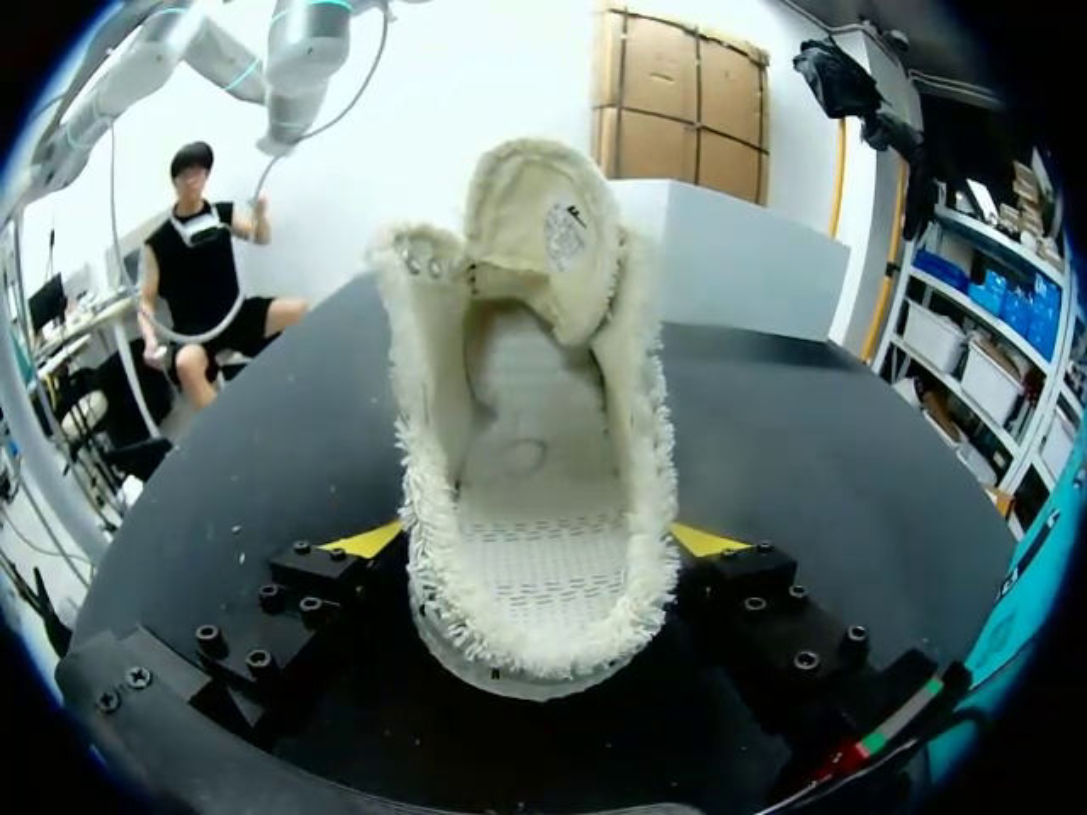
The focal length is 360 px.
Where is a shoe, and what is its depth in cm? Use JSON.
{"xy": [535, 427], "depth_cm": 13.8}
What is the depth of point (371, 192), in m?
1.216
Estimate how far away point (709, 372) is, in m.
0.252
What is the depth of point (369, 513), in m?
0.128
